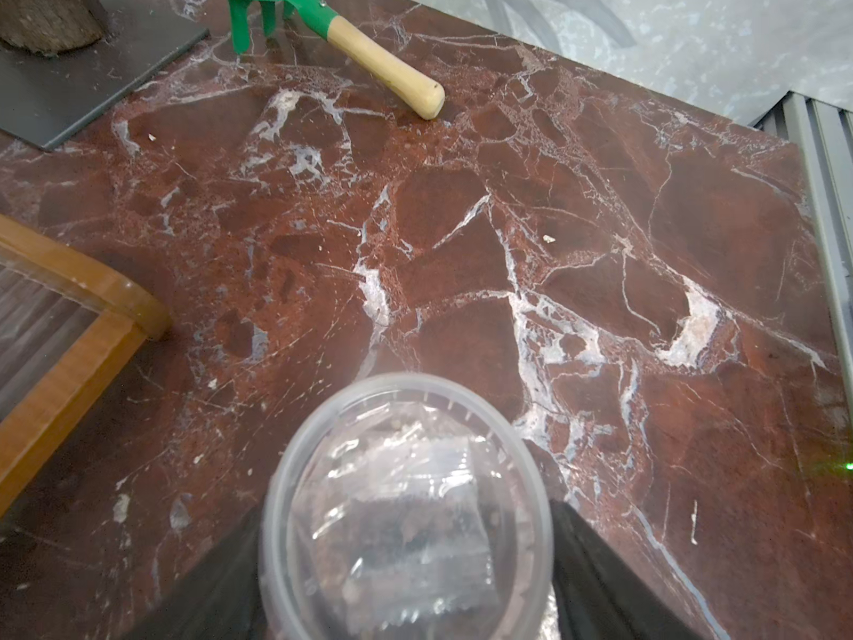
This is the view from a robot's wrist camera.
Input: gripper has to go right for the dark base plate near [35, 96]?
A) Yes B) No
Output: B
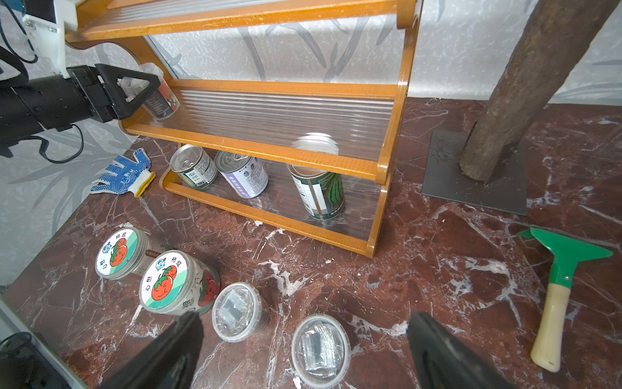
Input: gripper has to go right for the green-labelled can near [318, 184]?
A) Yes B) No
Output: A
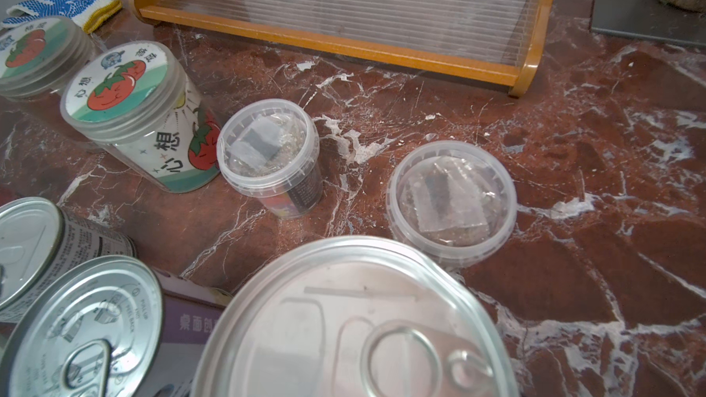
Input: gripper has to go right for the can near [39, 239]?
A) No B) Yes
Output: A
